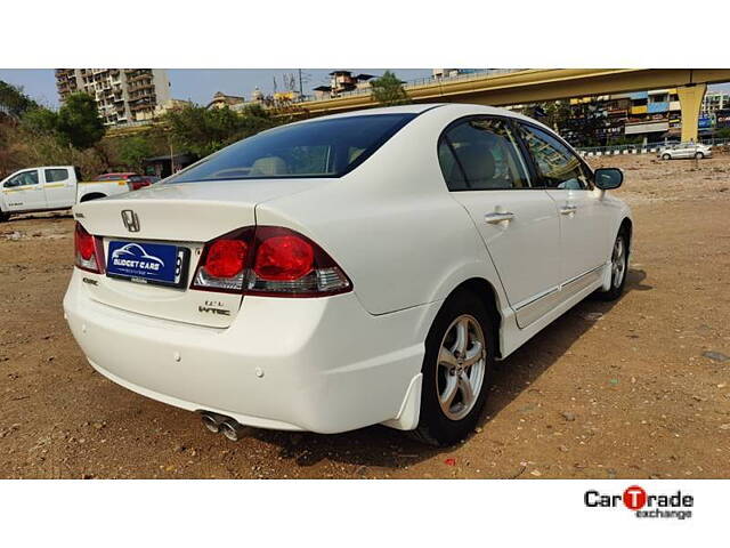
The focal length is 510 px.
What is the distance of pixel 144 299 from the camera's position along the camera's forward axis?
6.82ft

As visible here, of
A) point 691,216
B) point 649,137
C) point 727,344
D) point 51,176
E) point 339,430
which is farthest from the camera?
point 649,137

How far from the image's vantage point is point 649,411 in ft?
8.74

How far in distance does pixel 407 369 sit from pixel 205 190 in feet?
3.60

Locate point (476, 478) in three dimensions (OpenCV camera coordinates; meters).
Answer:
(0.47, 0.87, 2.18)

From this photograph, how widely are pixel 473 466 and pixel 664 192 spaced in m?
16.4

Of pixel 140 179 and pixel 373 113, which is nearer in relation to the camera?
pixel 373 113

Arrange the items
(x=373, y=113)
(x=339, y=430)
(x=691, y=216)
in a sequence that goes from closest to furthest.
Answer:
1. (x=339, y=430)
2. (x=373, y=113)
3. (x=691, y=216)

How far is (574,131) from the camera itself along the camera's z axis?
6412 centimetres

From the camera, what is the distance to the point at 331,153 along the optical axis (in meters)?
2.38

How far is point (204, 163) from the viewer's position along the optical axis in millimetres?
2873

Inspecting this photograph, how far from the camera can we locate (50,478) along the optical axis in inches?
89.8

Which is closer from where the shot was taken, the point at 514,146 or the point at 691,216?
the point at 514,146

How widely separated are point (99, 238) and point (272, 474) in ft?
4.27

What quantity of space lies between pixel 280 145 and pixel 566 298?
2179mm

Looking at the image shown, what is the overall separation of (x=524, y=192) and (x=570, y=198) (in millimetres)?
705

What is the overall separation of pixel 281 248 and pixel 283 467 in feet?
3.61

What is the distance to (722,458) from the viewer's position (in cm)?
225

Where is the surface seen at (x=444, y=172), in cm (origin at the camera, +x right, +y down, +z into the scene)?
(38, -48, 244)

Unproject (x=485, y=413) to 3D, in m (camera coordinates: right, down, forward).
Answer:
(0.63, 0.74, 2.71)

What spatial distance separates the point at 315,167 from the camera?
2.33m

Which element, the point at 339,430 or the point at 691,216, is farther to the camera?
the point at 691,216

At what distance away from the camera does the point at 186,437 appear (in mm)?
2564
